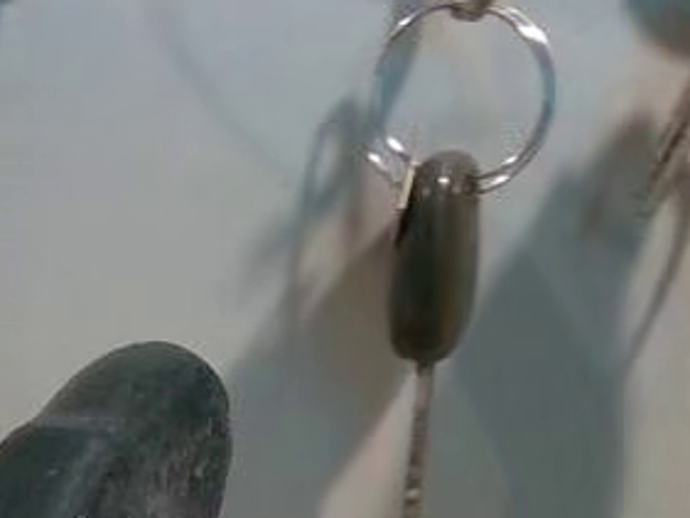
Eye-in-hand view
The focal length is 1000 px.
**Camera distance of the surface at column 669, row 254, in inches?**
7.7 in

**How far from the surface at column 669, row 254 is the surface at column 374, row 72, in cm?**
7.3 cm

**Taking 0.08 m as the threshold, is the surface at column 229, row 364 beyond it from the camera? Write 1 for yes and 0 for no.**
1

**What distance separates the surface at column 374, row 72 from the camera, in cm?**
16.6 cm

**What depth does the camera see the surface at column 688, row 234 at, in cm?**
19.6 cm

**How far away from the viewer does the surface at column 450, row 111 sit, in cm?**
17.2 cm

